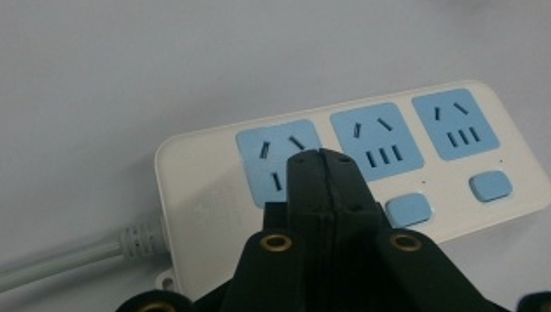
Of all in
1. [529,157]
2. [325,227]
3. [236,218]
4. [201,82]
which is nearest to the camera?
[325,227]

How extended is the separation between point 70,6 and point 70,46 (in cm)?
2.8

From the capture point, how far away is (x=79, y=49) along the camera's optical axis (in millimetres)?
198

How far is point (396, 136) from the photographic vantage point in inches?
6.47

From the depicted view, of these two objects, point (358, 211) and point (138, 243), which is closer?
point (358, 211)

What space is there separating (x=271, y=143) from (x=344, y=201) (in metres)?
0.075

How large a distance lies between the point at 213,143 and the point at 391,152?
0.245ft

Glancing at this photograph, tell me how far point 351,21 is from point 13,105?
189 millimetres

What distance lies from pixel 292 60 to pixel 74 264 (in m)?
0.146

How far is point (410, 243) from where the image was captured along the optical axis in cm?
7.3

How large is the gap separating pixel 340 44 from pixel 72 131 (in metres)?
0.152

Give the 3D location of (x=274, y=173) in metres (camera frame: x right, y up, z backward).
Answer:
(0.000, -0.007, -0.149)

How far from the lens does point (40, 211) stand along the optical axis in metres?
0.162

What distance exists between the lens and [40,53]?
19.4cm

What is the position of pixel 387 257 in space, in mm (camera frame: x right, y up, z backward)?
(20, -18, -68)

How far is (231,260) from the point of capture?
13.4 cm

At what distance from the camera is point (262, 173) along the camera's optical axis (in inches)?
5.86

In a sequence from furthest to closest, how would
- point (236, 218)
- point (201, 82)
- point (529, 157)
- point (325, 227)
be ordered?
point (201, 82) → point (529, 157) → point (236, 218) → point (325, 227)

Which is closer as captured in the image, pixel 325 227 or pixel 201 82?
pixel 325 227

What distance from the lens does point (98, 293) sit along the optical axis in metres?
0.151

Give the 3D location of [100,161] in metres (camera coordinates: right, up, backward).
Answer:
(-0.080, -0.002, -0.174)

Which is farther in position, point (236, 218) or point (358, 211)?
point (236, 218)

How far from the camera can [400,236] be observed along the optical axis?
74 millimetres
